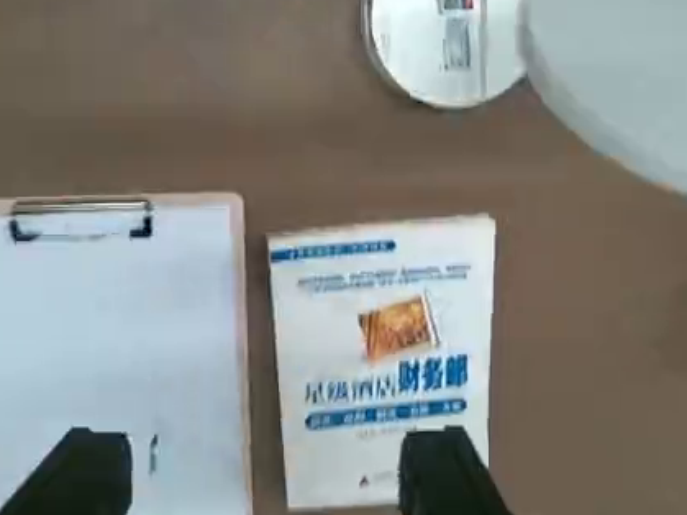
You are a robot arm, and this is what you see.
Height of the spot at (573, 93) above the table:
11.0 inches
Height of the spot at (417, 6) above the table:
1.4 inches
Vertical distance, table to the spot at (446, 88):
1.3 inches
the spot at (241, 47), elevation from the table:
0.0 inches
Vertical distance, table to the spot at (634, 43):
10.6 inches
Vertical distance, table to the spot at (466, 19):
1.0 inches
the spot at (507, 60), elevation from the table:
1.4 inches
